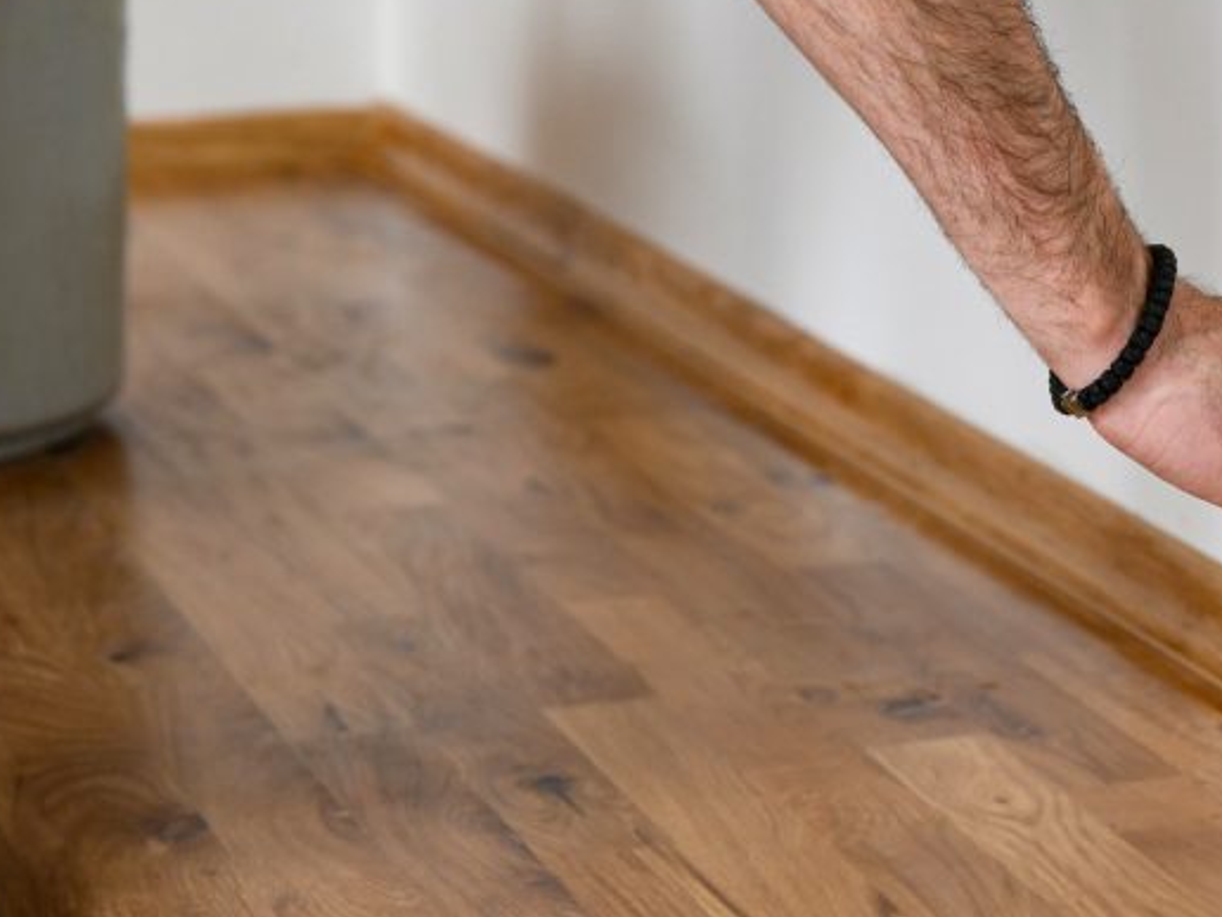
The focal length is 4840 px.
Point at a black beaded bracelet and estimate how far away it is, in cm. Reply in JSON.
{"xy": [1130, 342], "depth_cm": 154.6}
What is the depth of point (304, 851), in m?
1.711
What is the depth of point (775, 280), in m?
2.357
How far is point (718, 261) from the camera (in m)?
2.430
